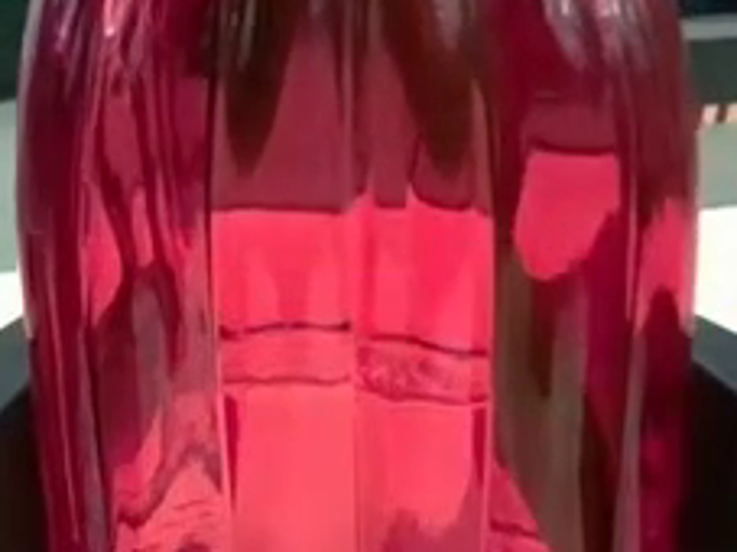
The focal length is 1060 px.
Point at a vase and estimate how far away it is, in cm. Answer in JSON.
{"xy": [362, 121], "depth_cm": 7.5}
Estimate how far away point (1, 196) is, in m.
2.262
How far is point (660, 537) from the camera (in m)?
0.084
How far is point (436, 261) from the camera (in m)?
0.077
